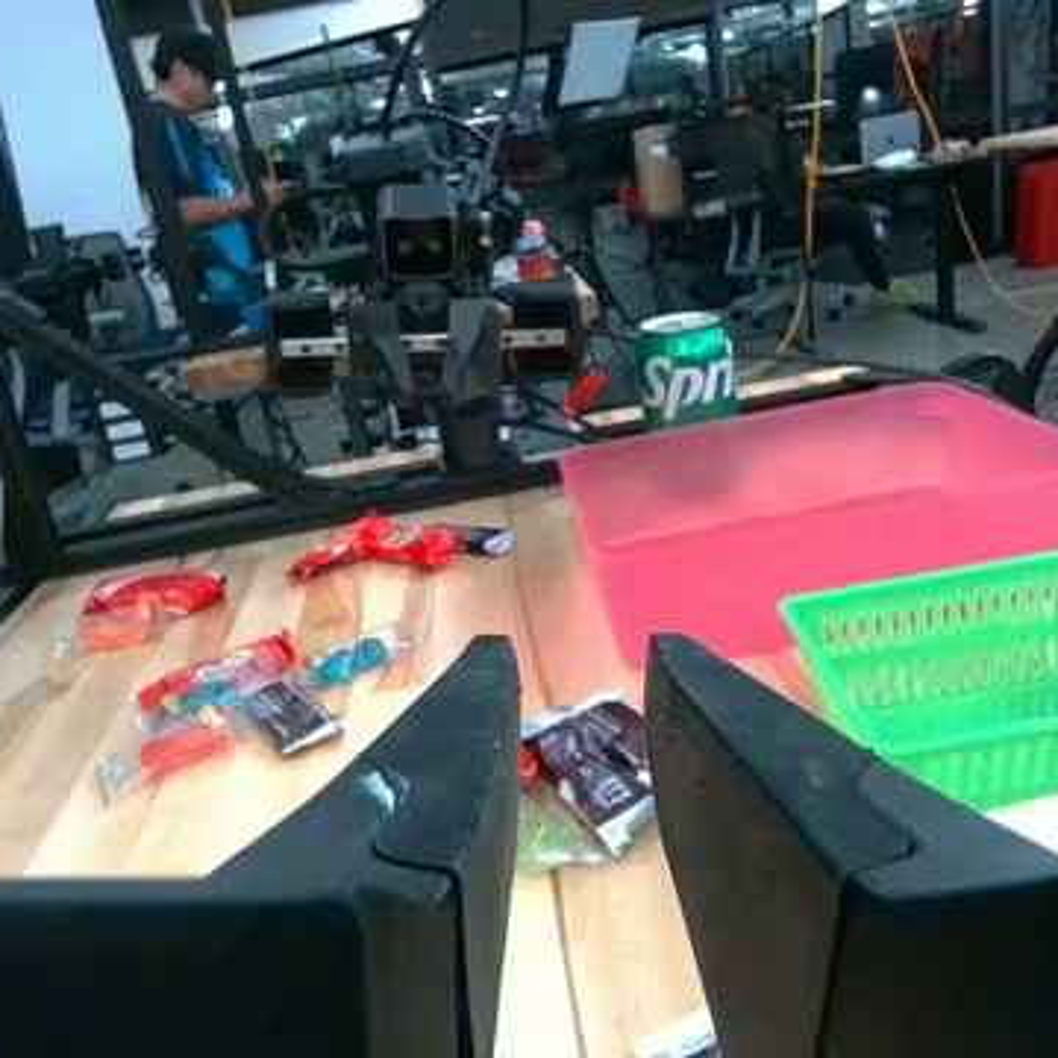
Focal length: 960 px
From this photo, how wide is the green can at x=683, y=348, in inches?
Looks like 2.4 inches.
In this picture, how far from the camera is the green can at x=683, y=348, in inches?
About 24.7 inches.
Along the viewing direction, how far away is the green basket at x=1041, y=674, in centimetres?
It's about 39.3 centimetres away.
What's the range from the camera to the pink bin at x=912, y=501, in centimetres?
Maybe 44.0 centimetres.
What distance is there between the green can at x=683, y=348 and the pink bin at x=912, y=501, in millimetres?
Approximately 225 millimetres.
